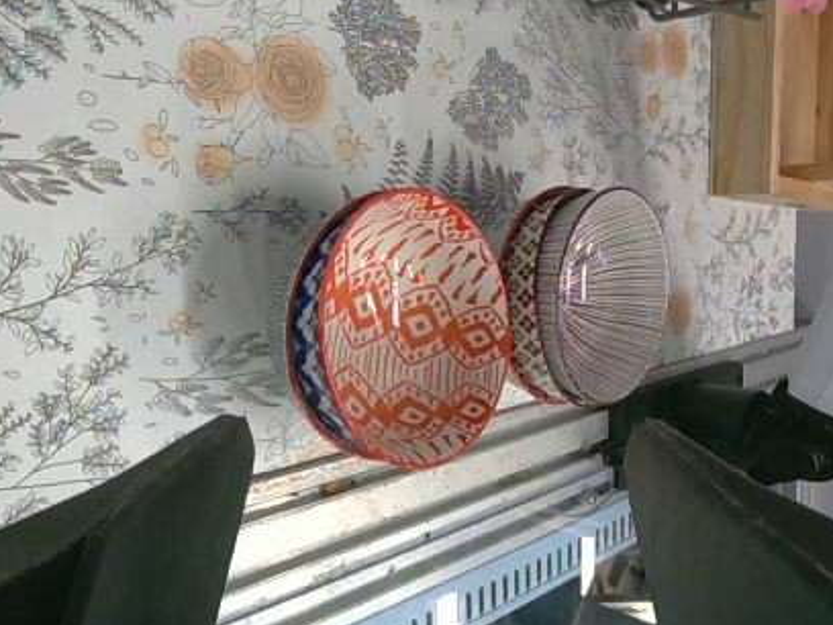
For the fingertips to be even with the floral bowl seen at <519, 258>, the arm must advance 19.0 centimetres.
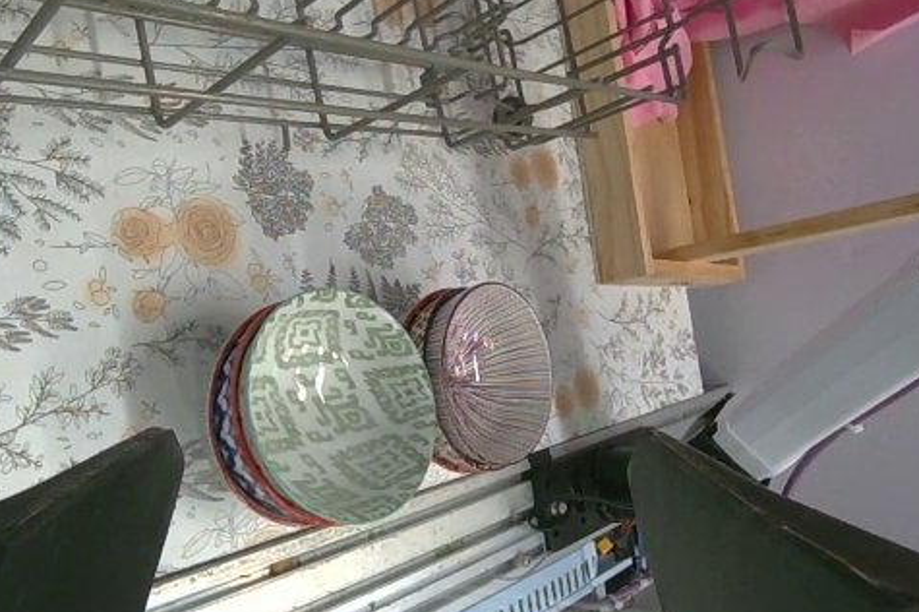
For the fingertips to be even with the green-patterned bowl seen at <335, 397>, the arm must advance 16.6 centimetres.
